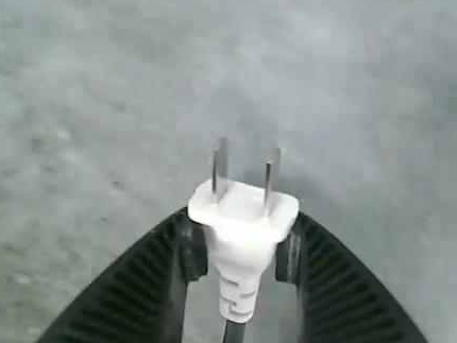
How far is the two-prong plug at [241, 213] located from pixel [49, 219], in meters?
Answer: ~0.065 m
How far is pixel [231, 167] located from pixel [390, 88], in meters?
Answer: ~0.051 m
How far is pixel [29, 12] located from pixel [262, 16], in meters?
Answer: ~0.056 m
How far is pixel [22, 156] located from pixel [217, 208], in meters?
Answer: ~0.060 m
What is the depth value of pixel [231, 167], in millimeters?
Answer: ~141 mm
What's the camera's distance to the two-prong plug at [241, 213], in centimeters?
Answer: ~10.9 cm
